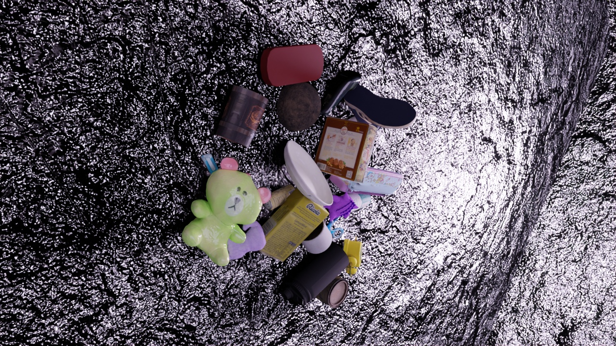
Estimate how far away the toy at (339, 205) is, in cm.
120.4
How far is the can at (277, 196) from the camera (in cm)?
107.7
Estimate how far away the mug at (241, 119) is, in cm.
93.5
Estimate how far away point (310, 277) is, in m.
1.16
